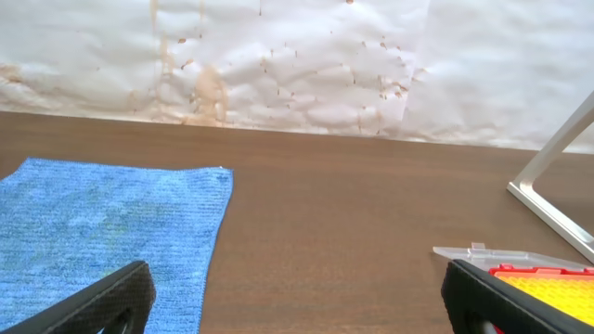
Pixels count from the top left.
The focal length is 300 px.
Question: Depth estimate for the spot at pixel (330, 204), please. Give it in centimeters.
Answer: That's 42.1 cm.

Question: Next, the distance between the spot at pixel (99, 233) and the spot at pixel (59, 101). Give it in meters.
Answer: I get 0.397 m.

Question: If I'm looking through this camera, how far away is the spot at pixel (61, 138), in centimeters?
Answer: 50.7 cm.

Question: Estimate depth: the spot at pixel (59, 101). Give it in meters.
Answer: It's 0.575 m away.

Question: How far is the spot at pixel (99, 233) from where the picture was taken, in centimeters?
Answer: Depth: 32.7 cm.

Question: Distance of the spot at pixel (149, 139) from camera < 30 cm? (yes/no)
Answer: no

